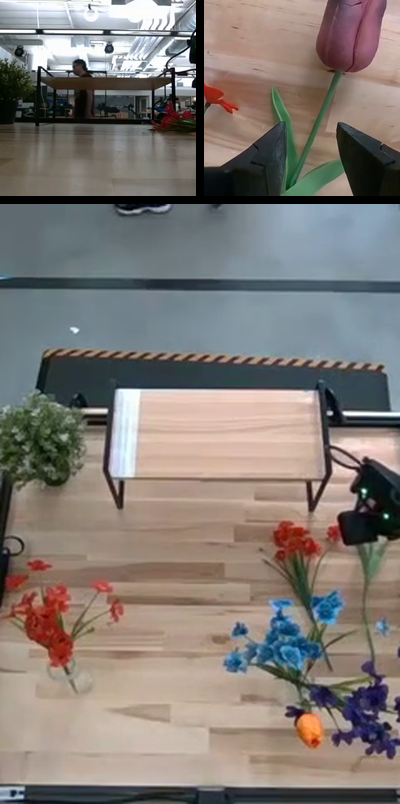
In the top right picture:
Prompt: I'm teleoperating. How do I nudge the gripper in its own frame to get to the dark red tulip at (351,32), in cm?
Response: right by 1.7 / up by 5.5 / forward by 0.1

